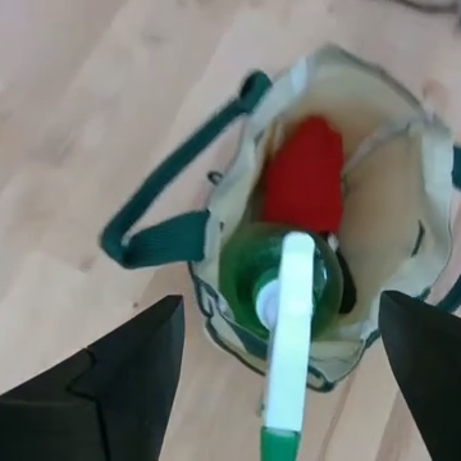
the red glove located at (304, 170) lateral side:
right
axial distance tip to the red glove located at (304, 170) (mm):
210
